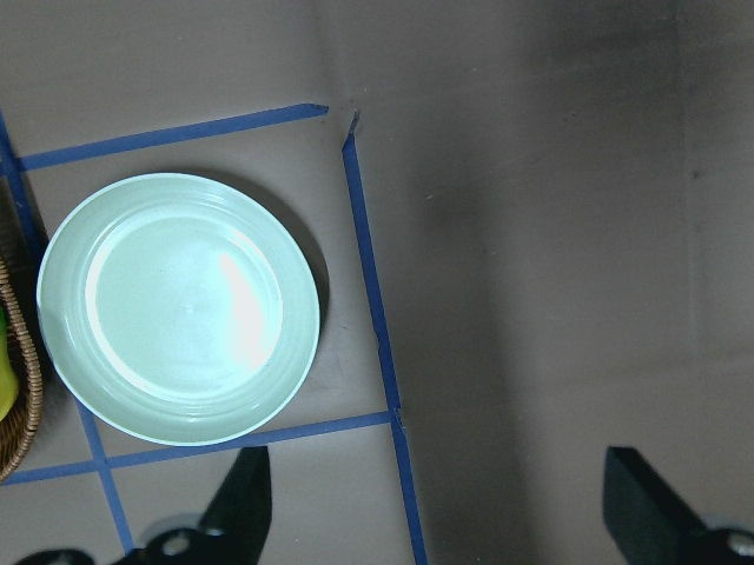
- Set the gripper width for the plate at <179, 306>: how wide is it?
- 7.7 inches
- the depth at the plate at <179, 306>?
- 16.1 inches
